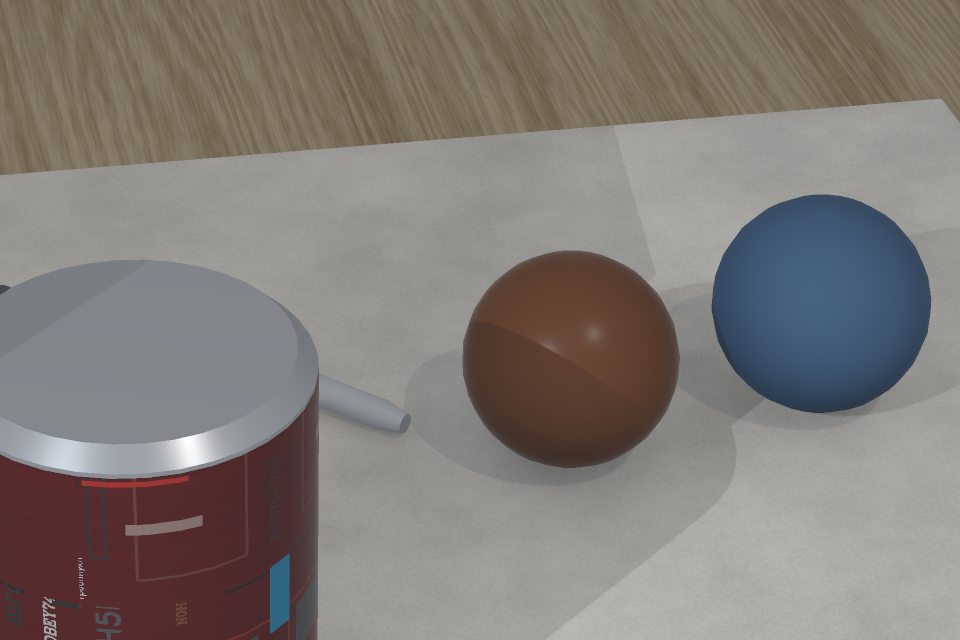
Query: What's the camera's distance to the ball located at <570, 359> in cm?
Result: Approx. 70.2 cm
Query: Which is more close to camera, the point at <561, 422> or the point at <91, 166>?
Result: The point at <561, 422>
Query: I want to know how far the point at <182, 318> is from the camera. I need it in cm.
Result: Approx. 58.5 cm
Query: which is nearer, the point at <757, 205> or the point at <115, 354>
Result: The point at <115, 354>
Query: Estimate the camera's range to the point at <74, 550>. I need it in cm.
Result: Approx. 55.6 cm
Query: At what distance from the camera does the point at <281, 535> appear in cm?
Result: Approx. 57.4 cm
Query: I need the actual distance from the point at <281, 535> to the ball located at <570, 359>, not the on-screen one. I need it in cm.
Result: Approx. 14.5 cm
